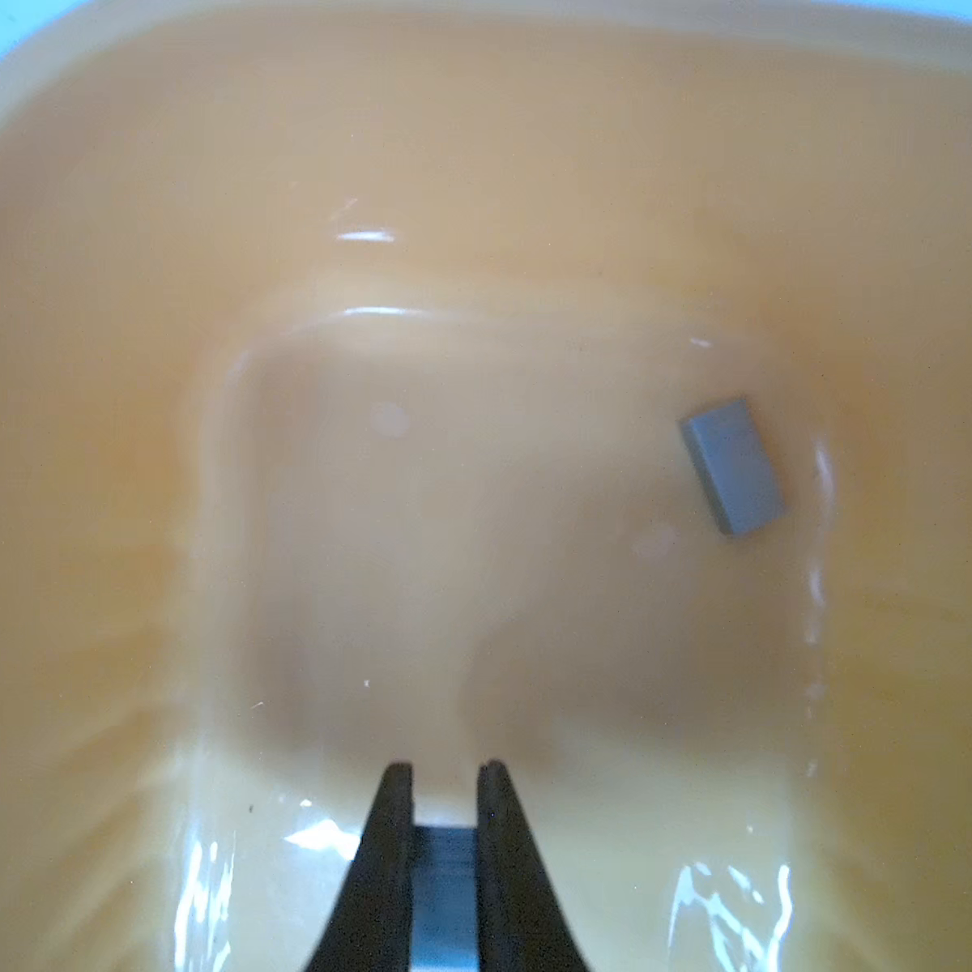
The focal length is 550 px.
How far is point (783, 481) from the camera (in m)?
0.119
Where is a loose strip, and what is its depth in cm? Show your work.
Position in the image: (733, 467)
Edge pixels: (710, 408), (758, 530)
Apparent size = sqrt((758 - 710)**2 + (530 - 408)**2) = 131 px
True size ~ 2.7 cm
Depth = focal length * true size / apparent size = 550 * 2.7 / 131 = 11.3 cm
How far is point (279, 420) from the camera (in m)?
0.114
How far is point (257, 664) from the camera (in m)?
0.118
